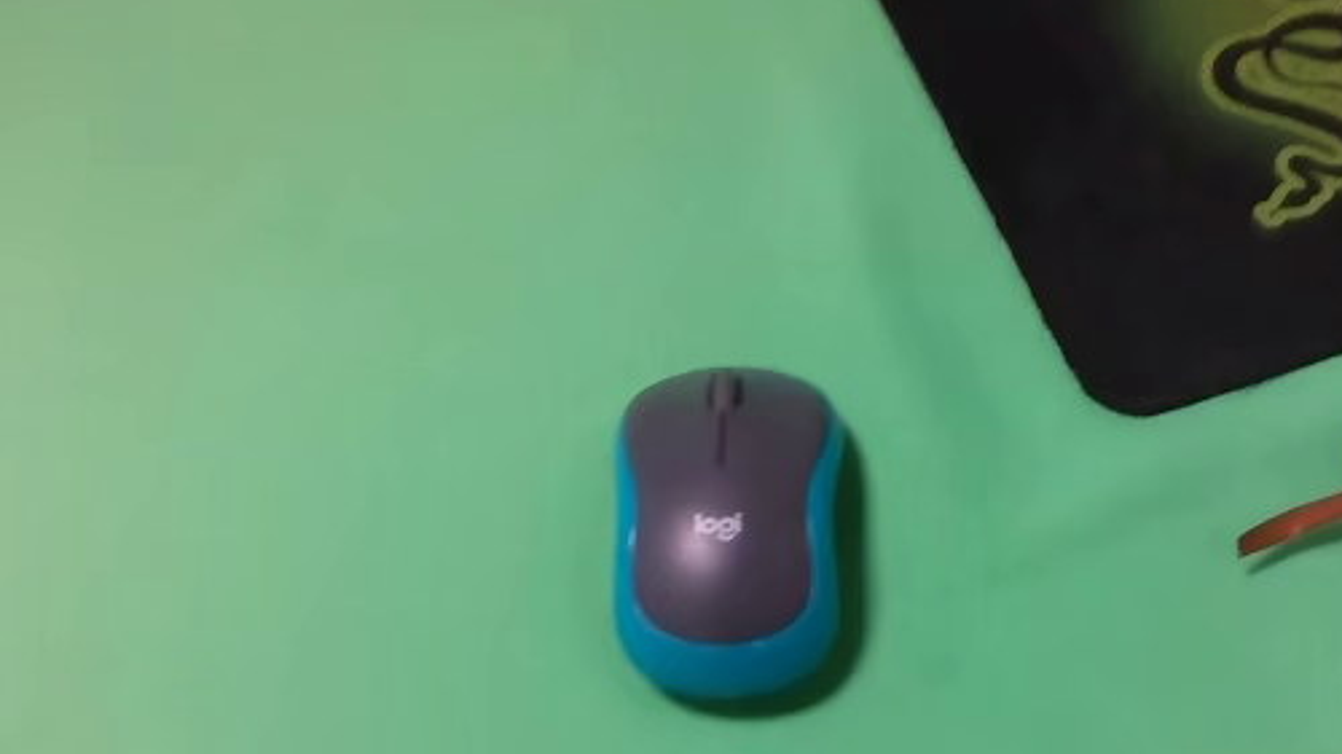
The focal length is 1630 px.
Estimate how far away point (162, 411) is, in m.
0.449
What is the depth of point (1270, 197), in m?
0.485
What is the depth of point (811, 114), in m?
0.503
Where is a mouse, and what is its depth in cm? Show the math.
Location: (731, 452)
Endpoints: (725, 699), (733, 369)
Size in the image = sqrt((733 - 725)**2 + (699 - 369)**2) = 330 px
Actual size ~ 8.6 cm
Depth = focal length * actual size / size in the image = 1630 * 8.6 / 330 = 42.5 cm
